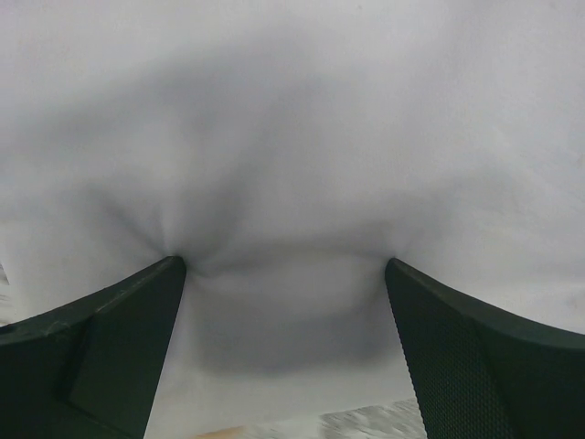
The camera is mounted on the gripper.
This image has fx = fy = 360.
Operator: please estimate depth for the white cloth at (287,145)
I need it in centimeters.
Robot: 13.7
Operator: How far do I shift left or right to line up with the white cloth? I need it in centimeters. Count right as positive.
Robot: 0.2
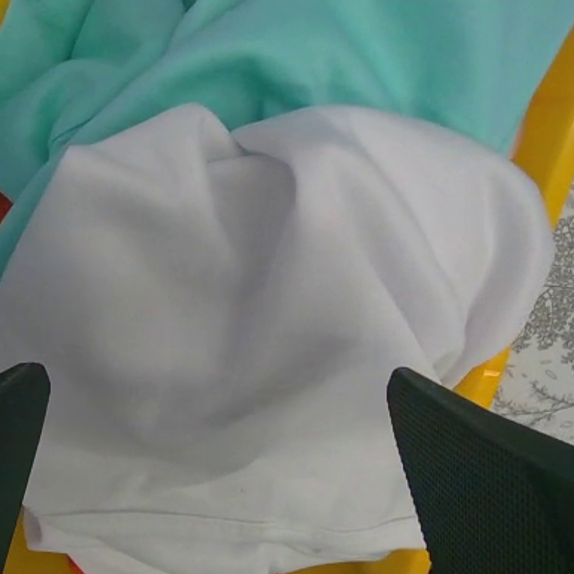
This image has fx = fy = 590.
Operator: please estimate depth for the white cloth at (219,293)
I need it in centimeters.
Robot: 16.8
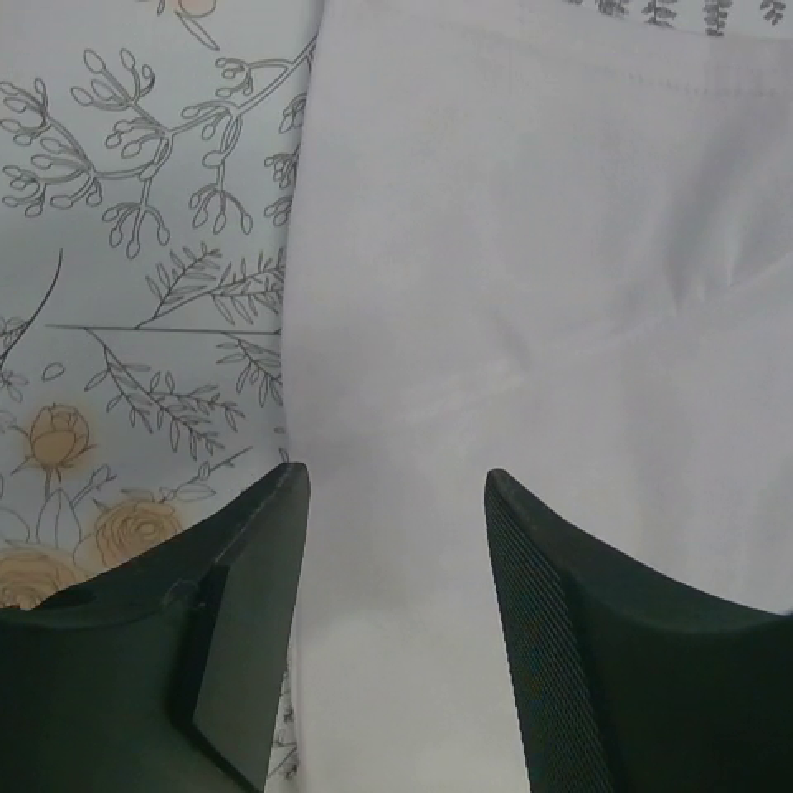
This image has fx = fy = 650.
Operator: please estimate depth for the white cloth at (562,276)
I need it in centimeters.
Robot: 21.0
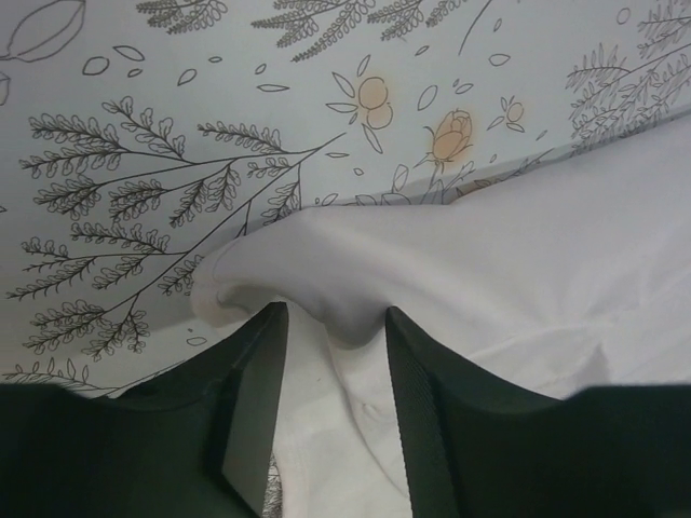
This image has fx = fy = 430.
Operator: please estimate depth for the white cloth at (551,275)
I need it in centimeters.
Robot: 21.5
